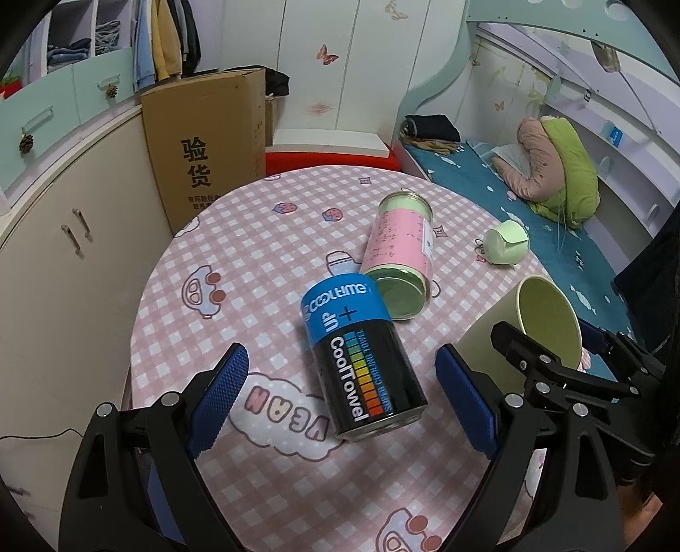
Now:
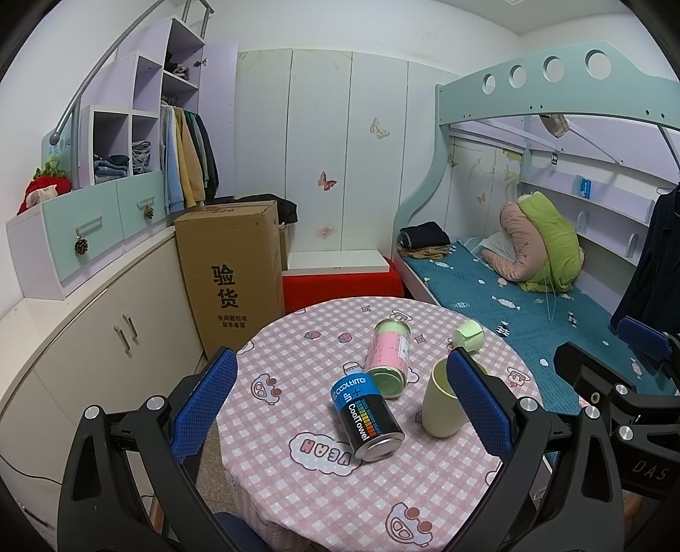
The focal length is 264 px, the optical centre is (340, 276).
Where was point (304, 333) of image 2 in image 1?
[274, 204]
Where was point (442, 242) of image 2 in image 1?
[451, 137]
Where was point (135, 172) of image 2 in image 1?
[98, 53]
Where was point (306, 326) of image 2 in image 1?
[278, 195]
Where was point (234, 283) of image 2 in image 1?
[206, 157]
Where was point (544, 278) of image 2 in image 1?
[557, 206]
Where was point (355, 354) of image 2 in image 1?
[346, 240]
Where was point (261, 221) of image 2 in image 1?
[241, 84]
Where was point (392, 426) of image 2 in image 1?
[413, 393]
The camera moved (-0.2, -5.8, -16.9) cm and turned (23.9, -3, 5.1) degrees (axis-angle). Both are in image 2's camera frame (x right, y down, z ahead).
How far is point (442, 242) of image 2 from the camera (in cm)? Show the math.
Same point in image 1: (451, 137)
Lens distortion: too large to triangulate
Depth by eye ≈ 167.5 cm
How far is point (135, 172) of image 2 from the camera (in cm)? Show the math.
Same point in image 1: (98, 53)
Lens distortion: too large to triangulate
Depth by eye ≈ 83.0 cm
